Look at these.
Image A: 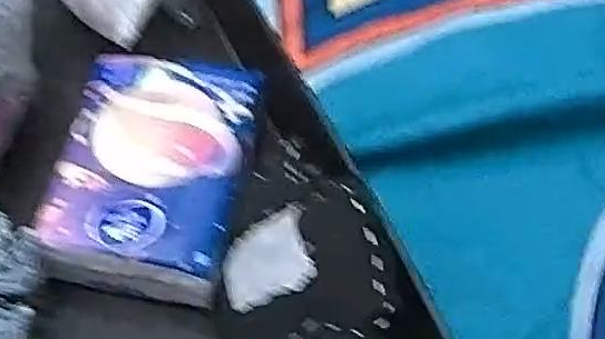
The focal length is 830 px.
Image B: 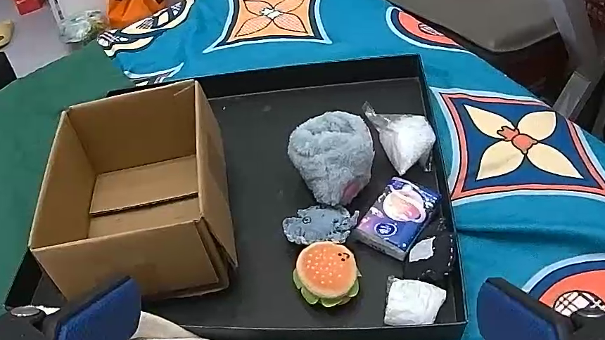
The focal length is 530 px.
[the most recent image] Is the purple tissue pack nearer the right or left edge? right
